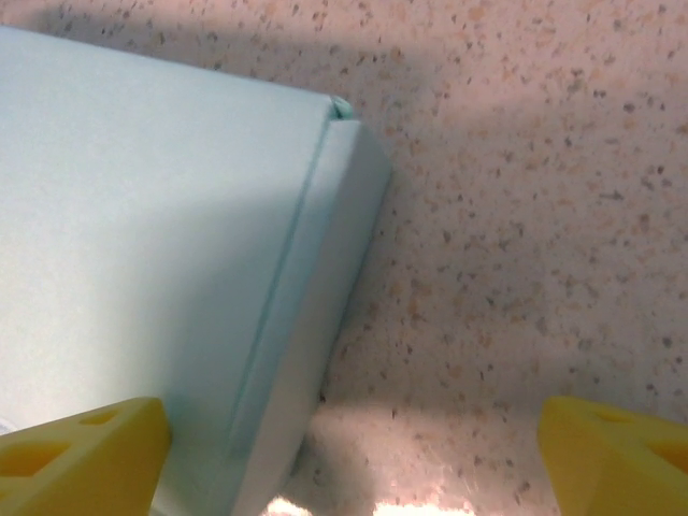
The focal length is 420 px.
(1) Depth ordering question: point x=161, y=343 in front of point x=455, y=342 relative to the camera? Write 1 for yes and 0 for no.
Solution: 1
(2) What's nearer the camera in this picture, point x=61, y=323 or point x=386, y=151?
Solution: Point x=61, y=323 is nearer the lens.
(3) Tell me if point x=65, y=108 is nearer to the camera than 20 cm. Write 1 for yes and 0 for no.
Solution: 1
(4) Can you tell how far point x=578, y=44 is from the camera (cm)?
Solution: Close to 10.9 cm.
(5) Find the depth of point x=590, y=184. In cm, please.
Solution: 10.7 cm or so.
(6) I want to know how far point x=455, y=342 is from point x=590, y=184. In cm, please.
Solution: The distance is about 5.4 cm.
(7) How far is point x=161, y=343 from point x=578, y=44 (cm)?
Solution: Close to 12.8 cm.
